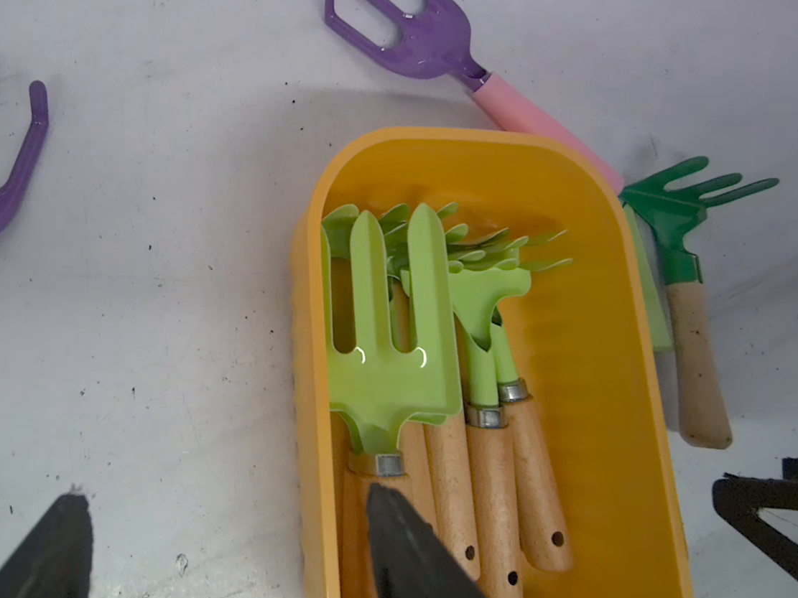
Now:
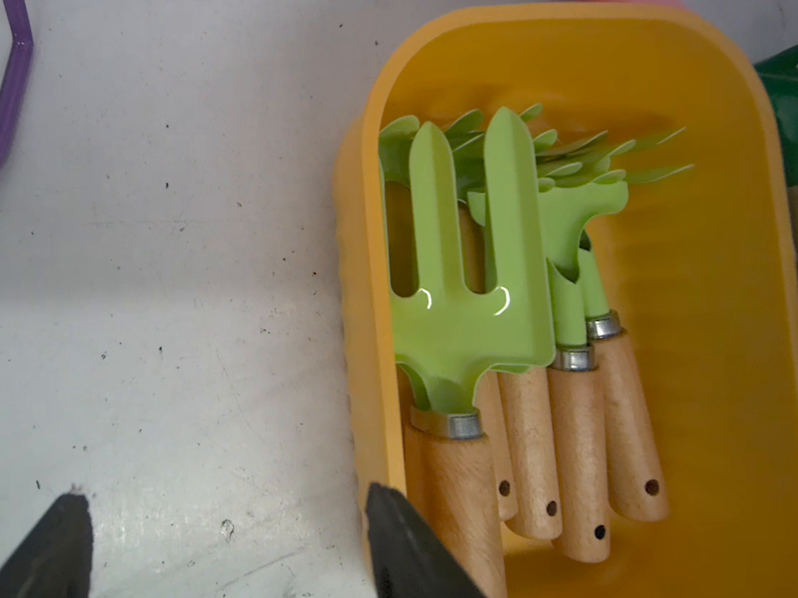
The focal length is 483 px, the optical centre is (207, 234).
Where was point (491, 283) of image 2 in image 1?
[414, 344]
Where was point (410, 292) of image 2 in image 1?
[348, 349]
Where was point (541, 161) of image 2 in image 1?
[457, 248]
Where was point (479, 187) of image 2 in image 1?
[406, 265]
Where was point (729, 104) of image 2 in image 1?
[595, 214]
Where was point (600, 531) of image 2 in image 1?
[512, 577]
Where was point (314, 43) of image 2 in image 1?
[279, 141]
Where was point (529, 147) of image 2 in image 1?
[441, 236]
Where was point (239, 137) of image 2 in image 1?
[213, 212]
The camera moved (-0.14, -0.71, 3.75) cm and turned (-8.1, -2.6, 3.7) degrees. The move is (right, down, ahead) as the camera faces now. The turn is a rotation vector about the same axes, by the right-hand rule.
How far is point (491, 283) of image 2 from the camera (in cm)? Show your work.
In image 1: (414, 344)
Lens distortion: small
Without the rotation = (414, 344) rotated by (8.1, 2.6, -3.7) degrees = (441, 261)
Disparity in x = 441 − 491 = -50 px
Pixels from centre = 441 − 207 = 234 px
Depth = (focal length × move right − pixels from centre × move ahead) / disparity = (483 × (-0.14) − 234 × 3.75) / (-50) = (-67.62 − 877.5) / (-50) = -945.12 / (-50) = 18.9 cm
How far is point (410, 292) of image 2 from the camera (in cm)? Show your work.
In image 1: (348, 349)
Lens distortion: small
Without the rotation = (348, 349) rotated by (8.1, 2.6, -3.7) degrees = (374, 270)
Disparity in x = 374 − 410 = -36 px
Pixels from centre = 374 − 207 = 167 px
Depth = (focal length × move right − pixels from centre × move ahead) / disparity = (483 × (-0.14) − 167 × 3.75) / (-36) = (-67.62 − 626.25) / (-36) = -693.87 / (-36) = 19.3 cm
